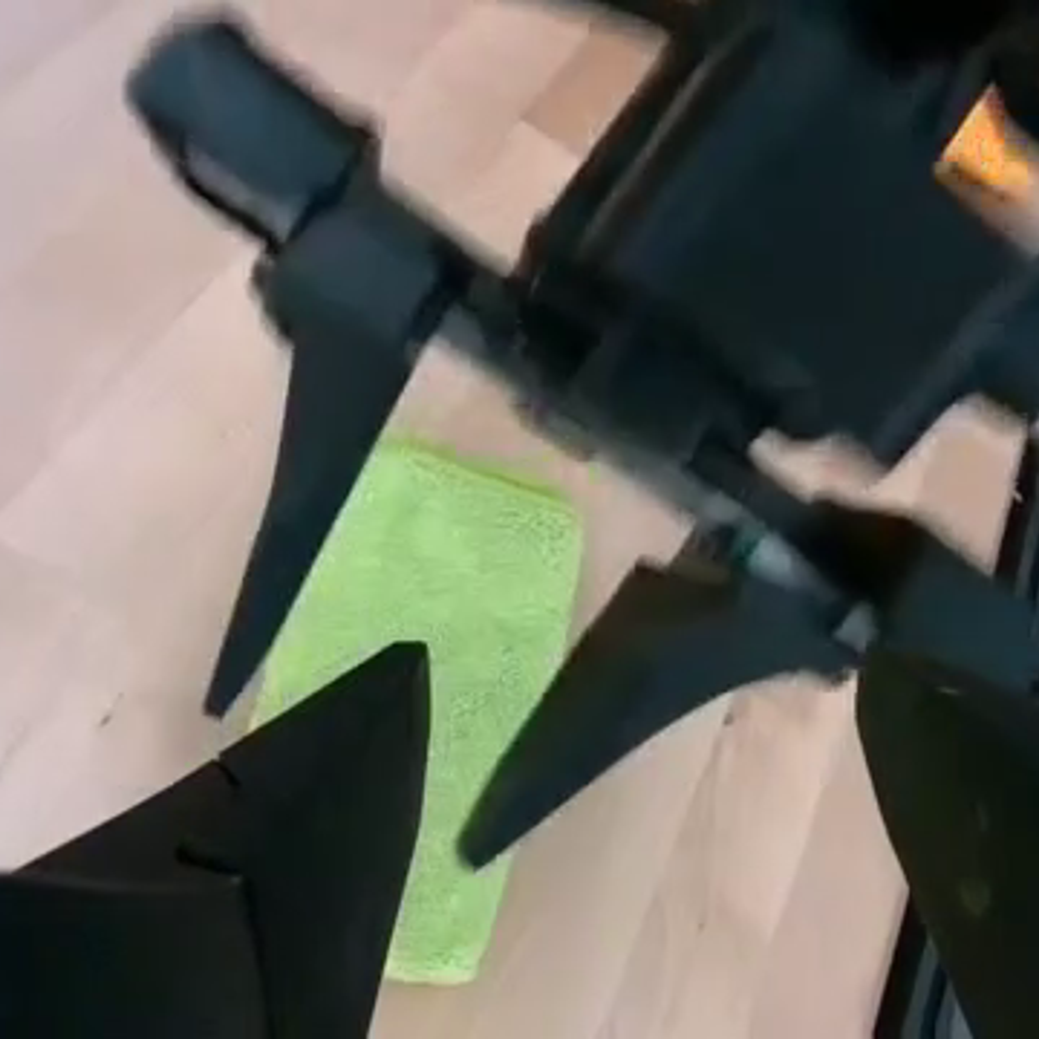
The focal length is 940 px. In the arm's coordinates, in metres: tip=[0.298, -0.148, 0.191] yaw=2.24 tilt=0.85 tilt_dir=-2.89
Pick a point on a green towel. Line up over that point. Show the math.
Green towel: at (448, 564)
Going straight down, the gripper lands at: (306, 834)
Offset right in the picture ≈ 0.037 m
Offset up in the picture ≈ 0.088 m
Picture right, in the arm's axes = (cos(yaw), sin(yaw)) = (cos(2.24), sin(2.24)) = (-0.620, 0.784)
Picture up, in the arm's axes = (-sin(yaw), cos(yaw)) = (-0.784, -0.620)
Move = offset right * picture right + offset up * picture up = 0.037 * (-0.620, 0.784) + 0.088 * (-0.784, -0.620) = (-0.092, -0.026) m
Target = tip + move = (0.298, -0.148) + (-0.092, -0.026) = (0.206, -0.174) m
Distance to move = sqrt((-0.092)^2 + (-0.026)^2) = 0.096 m
Lined up to begin with (within 0.02 m)? 0.096 >= 0.02, so no
